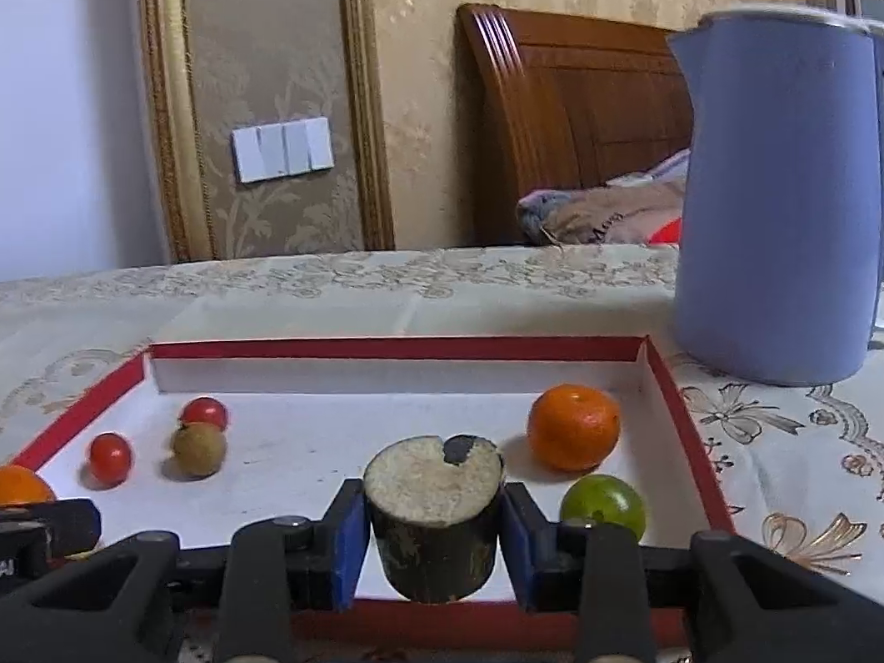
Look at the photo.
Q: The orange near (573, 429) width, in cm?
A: Looks like 4.3 cm.
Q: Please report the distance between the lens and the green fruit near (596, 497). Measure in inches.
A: About 8.8 in from the camera.
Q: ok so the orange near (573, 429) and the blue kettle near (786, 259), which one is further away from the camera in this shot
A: The blue kettle, by depth.
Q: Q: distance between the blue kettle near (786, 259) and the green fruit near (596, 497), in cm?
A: Roughly 21.4 cm.
